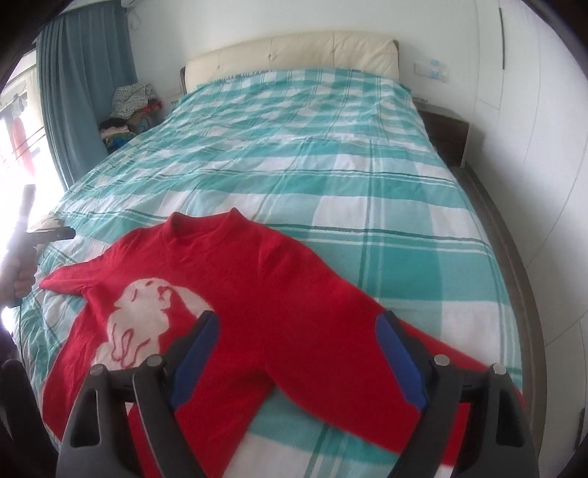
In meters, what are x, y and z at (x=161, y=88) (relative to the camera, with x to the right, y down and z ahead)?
(-1.396, -1.680, 1.556)

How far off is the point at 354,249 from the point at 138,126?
2514mm

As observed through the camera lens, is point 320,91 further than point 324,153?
Yes

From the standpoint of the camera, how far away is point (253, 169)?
1.615 feet

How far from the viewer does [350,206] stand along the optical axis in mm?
339

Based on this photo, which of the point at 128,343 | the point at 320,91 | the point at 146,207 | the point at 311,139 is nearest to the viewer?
the point at 128,343

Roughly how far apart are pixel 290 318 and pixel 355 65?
4.997 ft

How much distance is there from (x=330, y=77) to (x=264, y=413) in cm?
147.3

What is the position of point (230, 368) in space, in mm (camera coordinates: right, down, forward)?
(-67, 119, 203)

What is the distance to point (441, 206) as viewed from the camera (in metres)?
0.307

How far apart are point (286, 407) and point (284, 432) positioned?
0.027 meters

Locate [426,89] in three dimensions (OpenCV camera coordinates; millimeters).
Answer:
(938, -1172, 1118)

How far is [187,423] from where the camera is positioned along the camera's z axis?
158 mm

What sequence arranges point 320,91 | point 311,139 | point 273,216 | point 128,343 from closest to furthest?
point 128,343, point 273,216, point 311,139, point 320,91

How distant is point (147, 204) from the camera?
17.34 inches

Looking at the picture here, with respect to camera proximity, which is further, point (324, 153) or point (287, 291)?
point (324, 153)

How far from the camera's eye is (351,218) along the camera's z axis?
1.051 ft

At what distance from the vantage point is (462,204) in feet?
0.993

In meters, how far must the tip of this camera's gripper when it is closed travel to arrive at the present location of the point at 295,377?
0.101

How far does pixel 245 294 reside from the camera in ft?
0.853

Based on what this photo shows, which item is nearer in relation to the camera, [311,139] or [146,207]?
[146,207]

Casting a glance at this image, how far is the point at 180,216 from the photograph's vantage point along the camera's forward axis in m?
0.372

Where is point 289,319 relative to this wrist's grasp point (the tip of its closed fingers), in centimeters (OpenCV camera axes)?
(-0.8, 3.4, 10.0)

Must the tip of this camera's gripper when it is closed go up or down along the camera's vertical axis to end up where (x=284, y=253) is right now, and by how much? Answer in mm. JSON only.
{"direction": "up", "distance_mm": 34}

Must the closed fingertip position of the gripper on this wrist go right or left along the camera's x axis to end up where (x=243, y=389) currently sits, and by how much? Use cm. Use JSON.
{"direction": "left", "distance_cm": 5.3}

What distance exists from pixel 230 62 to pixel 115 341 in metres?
1.799

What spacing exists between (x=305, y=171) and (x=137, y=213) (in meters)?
0.392
